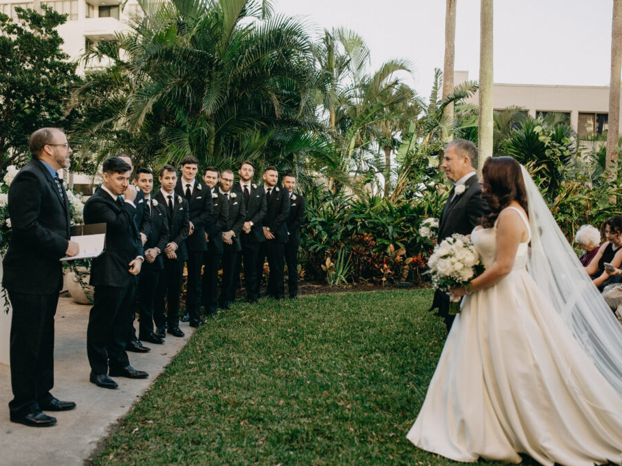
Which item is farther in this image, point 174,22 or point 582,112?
point 582,112

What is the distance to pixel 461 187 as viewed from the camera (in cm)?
556

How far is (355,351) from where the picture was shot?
6717 millimetres

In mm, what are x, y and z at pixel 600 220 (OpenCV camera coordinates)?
(6950, -312, 13105)

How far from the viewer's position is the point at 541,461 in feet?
12.1

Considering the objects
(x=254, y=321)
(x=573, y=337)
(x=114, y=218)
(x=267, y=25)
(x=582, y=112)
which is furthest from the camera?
(x=582, y=112)

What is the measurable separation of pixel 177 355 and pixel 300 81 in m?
8.12

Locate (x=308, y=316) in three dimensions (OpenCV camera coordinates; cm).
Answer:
(-5, 134, 873)

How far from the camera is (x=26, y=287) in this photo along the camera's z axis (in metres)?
4.16

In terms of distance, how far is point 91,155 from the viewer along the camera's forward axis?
14.2 metres

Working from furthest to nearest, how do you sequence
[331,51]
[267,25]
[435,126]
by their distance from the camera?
[331,51], [435,126], [267,25]

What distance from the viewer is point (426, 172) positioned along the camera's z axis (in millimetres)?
15194

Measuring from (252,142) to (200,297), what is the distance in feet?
16.8

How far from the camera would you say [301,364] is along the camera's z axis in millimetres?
6116

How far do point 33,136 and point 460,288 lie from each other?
11.8 feet

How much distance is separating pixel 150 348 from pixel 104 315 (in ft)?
5.91

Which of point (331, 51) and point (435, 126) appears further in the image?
point (331, 51)

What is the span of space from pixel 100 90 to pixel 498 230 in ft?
43.4

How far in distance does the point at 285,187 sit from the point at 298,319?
291 cm

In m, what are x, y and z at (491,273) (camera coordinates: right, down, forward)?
(1.33, 0.30, 3.99)

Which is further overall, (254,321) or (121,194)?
(254,321)

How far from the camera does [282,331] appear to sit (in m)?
7.72

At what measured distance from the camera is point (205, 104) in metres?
11.3
